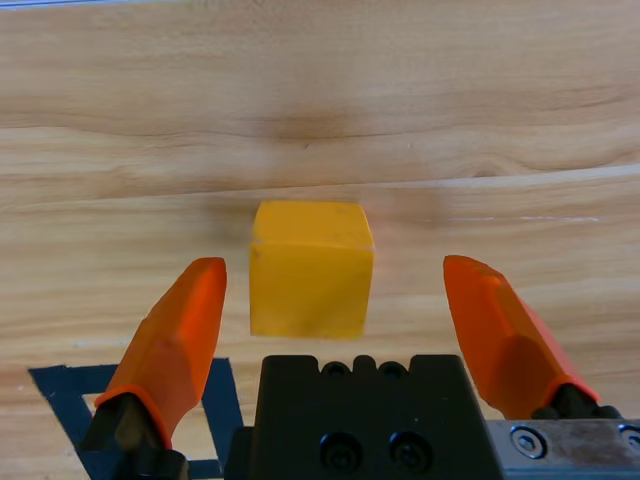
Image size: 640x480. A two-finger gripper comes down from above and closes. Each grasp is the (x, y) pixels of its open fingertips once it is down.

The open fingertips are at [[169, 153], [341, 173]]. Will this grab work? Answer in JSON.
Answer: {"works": false, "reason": "slips"}

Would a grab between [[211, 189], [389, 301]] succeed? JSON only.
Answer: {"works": true}

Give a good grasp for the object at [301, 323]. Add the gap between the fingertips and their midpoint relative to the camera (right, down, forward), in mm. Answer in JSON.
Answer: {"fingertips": [[230, 247], [382, 255]], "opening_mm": 60, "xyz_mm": [-5, 1, 156]}

